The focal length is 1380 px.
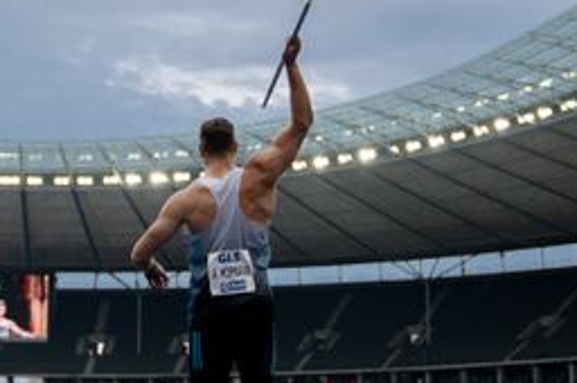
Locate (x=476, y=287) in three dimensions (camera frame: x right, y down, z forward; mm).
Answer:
(10051, 5102, 74023)

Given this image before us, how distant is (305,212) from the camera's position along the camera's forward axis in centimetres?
6533

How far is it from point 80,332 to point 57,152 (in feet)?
58.9

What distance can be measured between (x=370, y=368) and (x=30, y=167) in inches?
857

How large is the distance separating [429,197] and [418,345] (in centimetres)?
1320

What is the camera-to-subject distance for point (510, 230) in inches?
2670

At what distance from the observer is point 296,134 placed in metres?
6.99

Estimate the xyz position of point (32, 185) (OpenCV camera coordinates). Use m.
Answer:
(-11.55, -0.26, 62.09)

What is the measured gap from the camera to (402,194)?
203ft

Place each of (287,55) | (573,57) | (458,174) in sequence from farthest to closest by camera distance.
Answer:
1. (458,174)
2. (573,57)
3. (287,55)

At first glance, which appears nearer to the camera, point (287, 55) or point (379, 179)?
point (287, 55)

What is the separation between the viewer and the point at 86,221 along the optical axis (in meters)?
67.5

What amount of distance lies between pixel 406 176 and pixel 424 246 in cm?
1251

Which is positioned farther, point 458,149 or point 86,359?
point 86,359

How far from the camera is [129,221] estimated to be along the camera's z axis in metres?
66.8

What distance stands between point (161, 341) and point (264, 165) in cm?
6991

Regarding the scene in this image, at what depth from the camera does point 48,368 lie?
73659 mm

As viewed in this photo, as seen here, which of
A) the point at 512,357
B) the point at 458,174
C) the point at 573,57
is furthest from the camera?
the point at 512,357

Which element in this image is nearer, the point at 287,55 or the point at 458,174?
the point at 287,55

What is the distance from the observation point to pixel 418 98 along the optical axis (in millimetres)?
52979

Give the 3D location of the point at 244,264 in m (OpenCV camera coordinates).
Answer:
(-0.22, 0.37, 6.98)

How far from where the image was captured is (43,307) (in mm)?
68292

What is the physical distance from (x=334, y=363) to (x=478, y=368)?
753 centimetres
